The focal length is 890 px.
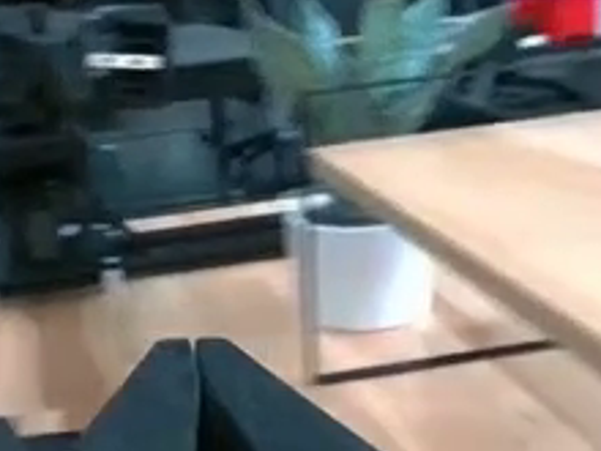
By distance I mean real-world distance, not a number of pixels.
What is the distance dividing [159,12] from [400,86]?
0.566 ft

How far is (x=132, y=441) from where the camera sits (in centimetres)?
7.4

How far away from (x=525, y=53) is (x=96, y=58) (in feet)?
7.666

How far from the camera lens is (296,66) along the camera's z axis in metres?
0.612

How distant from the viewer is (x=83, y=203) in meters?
0.763

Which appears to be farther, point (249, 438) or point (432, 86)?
point (432, 86)

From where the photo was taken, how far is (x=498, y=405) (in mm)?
536

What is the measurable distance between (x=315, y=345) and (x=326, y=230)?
8.4cm

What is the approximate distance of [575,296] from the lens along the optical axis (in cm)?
29.2

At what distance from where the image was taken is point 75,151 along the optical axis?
727 mm

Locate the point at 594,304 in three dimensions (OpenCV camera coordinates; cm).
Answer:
(8.4, 2.3, 28.5)

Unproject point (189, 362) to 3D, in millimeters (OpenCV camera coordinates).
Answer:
(-12, 15, 96)

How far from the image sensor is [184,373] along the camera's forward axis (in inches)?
3.65

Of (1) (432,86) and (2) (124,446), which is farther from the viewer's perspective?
(1) (432,86)

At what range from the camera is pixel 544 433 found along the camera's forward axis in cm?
50.6

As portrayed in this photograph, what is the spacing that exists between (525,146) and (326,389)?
187 millimetres

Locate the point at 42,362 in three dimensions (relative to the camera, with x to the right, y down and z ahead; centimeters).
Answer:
(-18.3, 9.8, 61.0)

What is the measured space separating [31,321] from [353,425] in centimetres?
29.6

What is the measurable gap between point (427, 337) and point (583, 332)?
14.26 inches

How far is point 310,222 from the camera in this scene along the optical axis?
0.660 m
